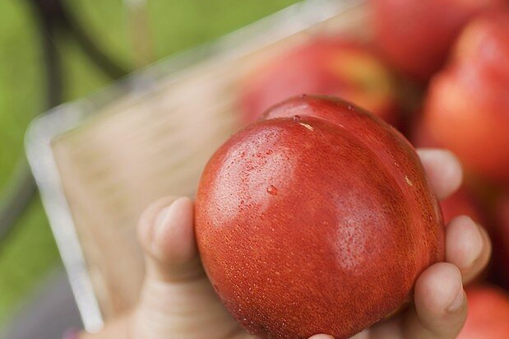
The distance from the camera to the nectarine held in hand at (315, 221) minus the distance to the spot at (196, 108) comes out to -20.0 cm.
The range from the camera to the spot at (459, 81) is 46.3 cm.
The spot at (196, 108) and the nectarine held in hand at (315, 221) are 20.9 cm apart.
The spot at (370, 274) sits 32.7 cm from the camera.
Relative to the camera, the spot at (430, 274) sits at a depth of 33.6 cm.
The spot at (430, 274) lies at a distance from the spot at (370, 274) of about 1.8 cm.
